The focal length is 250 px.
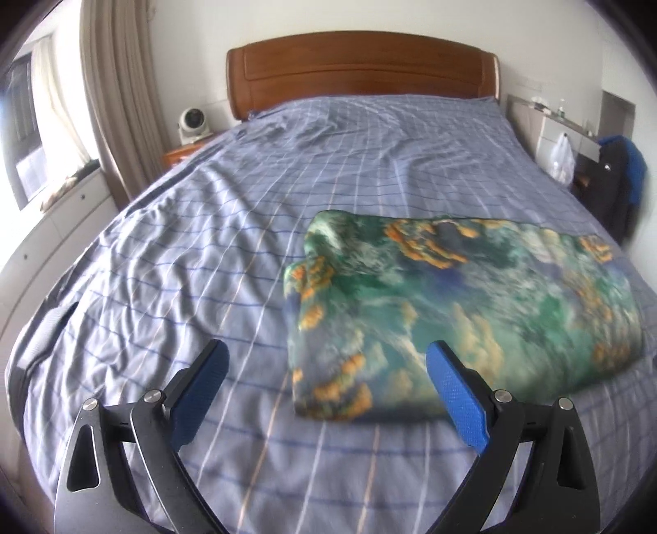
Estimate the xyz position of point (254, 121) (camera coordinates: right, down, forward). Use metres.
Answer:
(-0.412, -0.867, 1.230)

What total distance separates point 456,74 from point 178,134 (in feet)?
6.887

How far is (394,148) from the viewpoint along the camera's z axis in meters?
0.768

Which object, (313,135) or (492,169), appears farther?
(313,135)

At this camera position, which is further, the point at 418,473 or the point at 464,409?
the point at 418,473

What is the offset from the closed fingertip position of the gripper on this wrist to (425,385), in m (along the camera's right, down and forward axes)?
(0.081, 0.057, 0.047)

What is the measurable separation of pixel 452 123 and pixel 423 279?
48.72 inches

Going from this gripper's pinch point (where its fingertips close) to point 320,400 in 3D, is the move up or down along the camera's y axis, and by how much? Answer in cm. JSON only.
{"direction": "down", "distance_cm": 7.0}

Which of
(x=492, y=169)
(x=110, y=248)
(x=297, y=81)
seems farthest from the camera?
(x=297, y=81)

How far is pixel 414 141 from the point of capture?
859mm

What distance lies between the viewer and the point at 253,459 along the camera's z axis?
17.0 cm

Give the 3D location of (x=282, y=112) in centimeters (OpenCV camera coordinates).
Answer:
(-22.9, -84.6, 113.9)

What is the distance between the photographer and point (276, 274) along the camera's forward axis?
0.344 m

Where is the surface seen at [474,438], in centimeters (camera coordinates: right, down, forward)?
(4.7, 5.3, 5.6)

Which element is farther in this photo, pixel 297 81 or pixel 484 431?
pixel 297 81

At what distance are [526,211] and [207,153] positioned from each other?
1.122 m

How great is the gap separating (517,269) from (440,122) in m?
1.156

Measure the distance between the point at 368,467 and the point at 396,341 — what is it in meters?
0.117

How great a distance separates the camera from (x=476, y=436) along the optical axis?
5.6cm

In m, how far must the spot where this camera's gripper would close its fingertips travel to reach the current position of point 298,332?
0.091

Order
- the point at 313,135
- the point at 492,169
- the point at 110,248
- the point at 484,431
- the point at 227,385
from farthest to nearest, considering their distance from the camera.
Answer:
the point at 313,135, the point at 492,169, the point at 110,248, the point at 227,385, the point at 484,431

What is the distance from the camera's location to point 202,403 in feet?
0.255

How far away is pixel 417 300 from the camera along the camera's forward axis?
0.742 feet

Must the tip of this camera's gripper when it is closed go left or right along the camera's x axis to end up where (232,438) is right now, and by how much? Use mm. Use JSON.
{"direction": "left", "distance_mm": 86}

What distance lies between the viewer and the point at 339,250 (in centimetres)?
28.2

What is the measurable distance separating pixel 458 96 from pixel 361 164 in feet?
3.911

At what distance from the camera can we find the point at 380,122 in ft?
3.318
